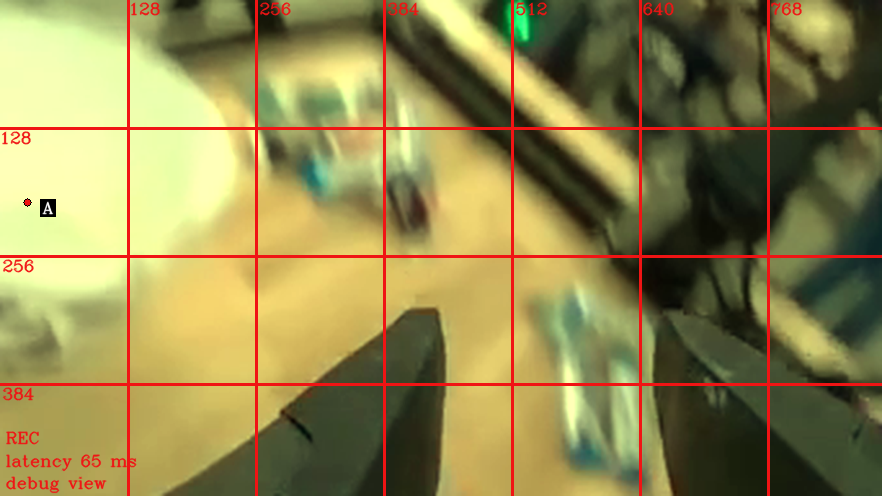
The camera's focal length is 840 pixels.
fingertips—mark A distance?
43 cm.
